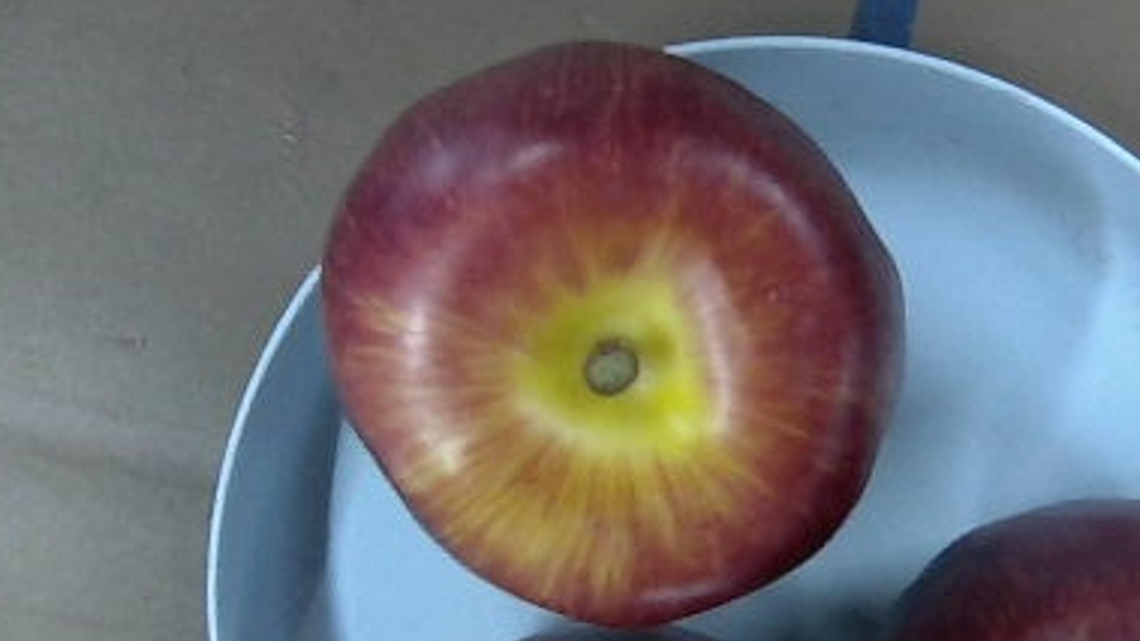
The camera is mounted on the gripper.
Is the apple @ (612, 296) thinner than 2.9 centimeters in width? Reply YES or NO. NO
in this photo, which way does the plate @ (1099, 350) have to slide to end up at the apple: right or left? left
